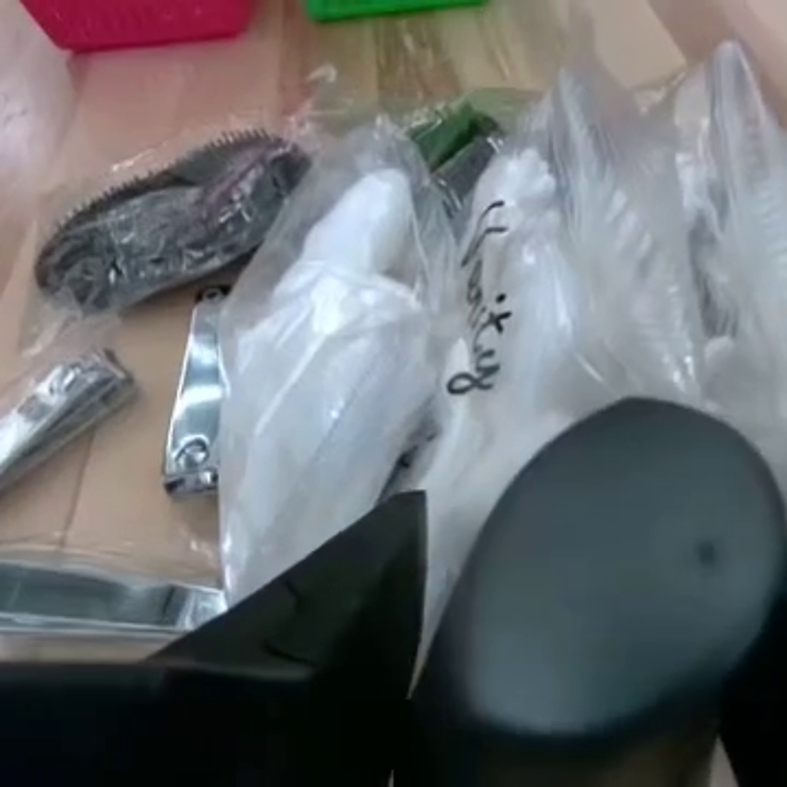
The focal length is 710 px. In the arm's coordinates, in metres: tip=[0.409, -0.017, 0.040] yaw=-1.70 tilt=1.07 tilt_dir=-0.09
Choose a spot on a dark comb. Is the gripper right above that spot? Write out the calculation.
Dark comb: pixel (156, 219)
Spot straight below the gripper: (550, 646)
Error right in the picture ~ -0.126 m
Error up in the picture ~ 0.146 m
Picture right, in the arm's axes = (cos(yaw), sin(yaw)) = (cos(-1.70), sin(-1.70)) = (-0.129, -0.992)
Picture up, in the arm's axes = (-sin(yaw), cos(yaw)) = (0.992, -0.129)
Move = error right * picture right + error up * picture up = -0.126 * (-0.129, -0.992) + 0.146 * (0.992, -0.129) = (0.161, 0.106) m
Goal = tip + move = (0.409, -0.017) + (0.161, 0.106) = (0.570, 0.089) m
Length of the move = sqrt(0.161**2 + 0.106**2) = 0.193 m
Lined up (within 0.02 m)? 0.193 >= 0.02, so no
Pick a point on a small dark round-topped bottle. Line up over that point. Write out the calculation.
Small dark round-topped bottle: pixel (624, 545)
Spot straight below the gripper: (550, 646)
Error right in the picture ~ 0.006 m
Error up in the picture ~ -0.022 m (measured in the arm's xy plane; from this camera angle, the point appears above the landing spot)
Picture right, in the arm's axes = (cos(yaw), sin(yaw)) = (cos(-1.70), sin(-1.70)) = (-0.129, -0.992)
Picture up, in the arm's axes = (-sin(yaw), cos(yaw)) = (0.992, -0.129)
Move = error right * picture right + error up * picture up = 0.006 * (-0.129, -0.992) + (-0.022) * (0.992, -0.129) = (-0.023, -0.003) m
Goal = tip + move = (0.409, -0.017) + (-0.023, -0.003) = (0.386, -0.020) m
Length of the move = sqrt((-0.023)**2 + (-0.003)**2) = 0.023 m
Lined up to begin with (within 0.02 m)? 0.023 >= 0.02, so no
